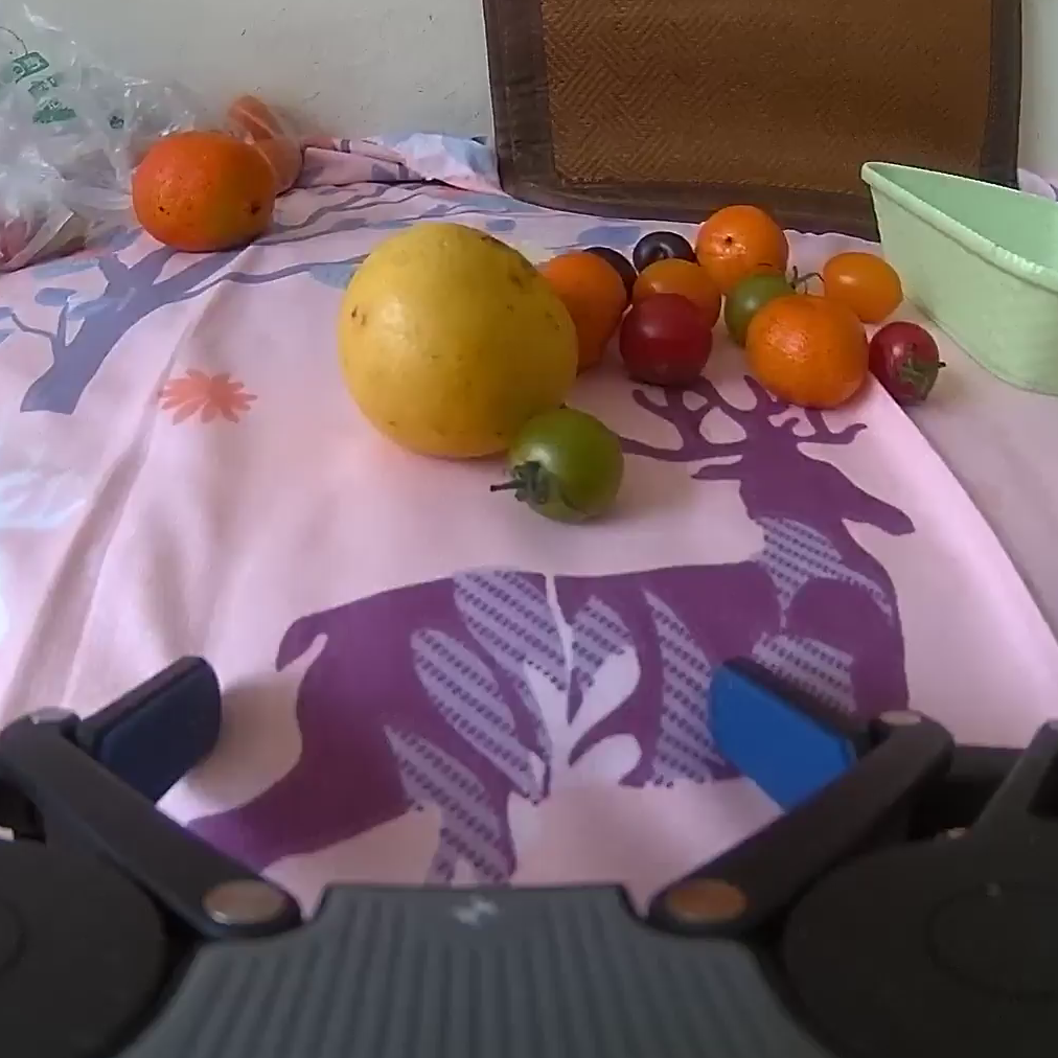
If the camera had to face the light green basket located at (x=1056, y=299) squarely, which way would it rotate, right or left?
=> Right.
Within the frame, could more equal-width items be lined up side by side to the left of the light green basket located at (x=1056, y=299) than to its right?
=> Yes.
